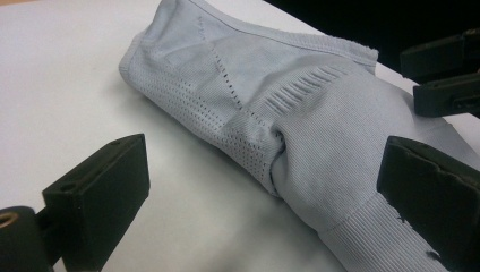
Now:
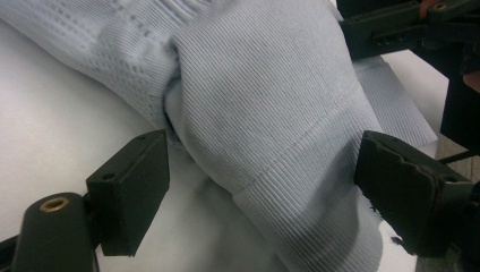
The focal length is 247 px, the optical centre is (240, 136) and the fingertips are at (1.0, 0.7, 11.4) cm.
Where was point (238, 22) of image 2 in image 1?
[323, 117]
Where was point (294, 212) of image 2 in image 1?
[370, 250]
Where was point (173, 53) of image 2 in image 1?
[278, 135]
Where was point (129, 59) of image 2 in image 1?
[250, 140]
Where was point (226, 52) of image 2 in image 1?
[317, 138]
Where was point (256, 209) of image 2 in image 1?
[339, 244]
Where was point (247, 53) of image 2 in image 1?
[331, 139]
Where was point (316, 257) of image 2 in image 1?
out of view
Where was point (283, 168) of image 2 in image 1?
[360, 218]
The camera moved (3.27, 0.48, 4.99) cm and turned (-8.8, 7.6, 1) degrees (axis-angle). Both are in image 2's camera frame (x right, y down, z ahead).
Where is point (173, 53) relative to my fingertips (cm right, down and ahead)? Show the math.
Match in image 1: (278, 135)
Lens distortion: small
Without the rotation = (278, 135) rotated by (8.8, -7.6, -1) degrees = (245, 97)
Shift in x = 245 - 173 = 72 px
Pixels from centre = 245 - 240 = 5 px
Depth = (focal length * move right - pixels from centre * move ahead) / shift = (247 * 3.27 - 5 * 4.99) / 72 = (807.69 - 24.95) / 72 = 782.74 / 72 = 10.9 cm
Right of the camera = (x - centre x) * depth / focal length = (173 - 240) * 10.9 / 247 = -3.0 cm
Down from the camera = (y - centre y) * depth / focal length = (53 - 136) * 10.9 / 247 = -3.7 cm
Offset = (right, down, depth) - fingertips = (-3.0, -3.7, 10.9) - (1.0, 0.7, 11.4) = (-4.0, -4.4, -0.5) cm
Between the fingers? no
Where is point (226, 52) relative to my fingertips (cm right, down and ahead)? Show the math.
Match in image 1: (317, 138)
Lens distortion: small
Without the rotation = (317, 138) rotated by (8.8, -7.6, -1) degrees = (283, 99)
Shift in x = 283 - 226 = 57 px
Pixels from centre = 283 - 240 = 43 px
Depth = (focal length * move right - pixels from centre * move ahead) / shift = (247 * 3.27 - 43 * 4.99) / 57 = (807.69 - 214.57) / 57 = 593.12 / 57 = 10.4 cm
Right of the camera = (x - centre x) * depth / focal length = (226 - 240) * 10.4 / 247 = -0.6 cm
Down from the camera = (y - centre y) * depth / focal length = (52 - 136) * 10.4 / 247 = -3.5 cm
Offset = (right, down, depth) - fingertips = (-0.6, -3.5, 10.4) - (1.0, 0.7, 11.4) = (-1.6, -4.2, -1.0) cm
Between the fingers? no
